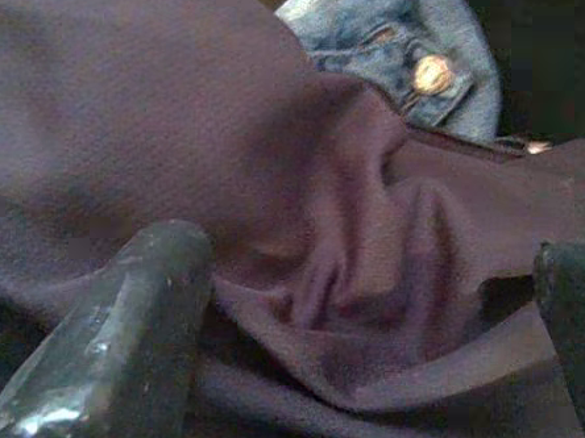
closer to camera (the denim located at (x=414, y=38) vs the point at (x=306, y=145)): the point at (x=306, y=145)
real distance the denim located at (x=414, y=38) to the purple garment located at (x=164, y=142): 22 cm
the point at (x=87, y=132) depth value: 11 cm
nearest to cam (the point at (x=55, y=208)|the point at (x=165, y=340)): the point at (x=165, y=340)
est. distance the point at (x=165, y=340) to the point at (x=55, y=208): 5 cm
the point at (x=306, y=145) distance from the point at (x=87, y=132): 6 cm
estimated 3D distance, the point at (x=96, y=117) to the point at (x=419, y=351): 10 cm
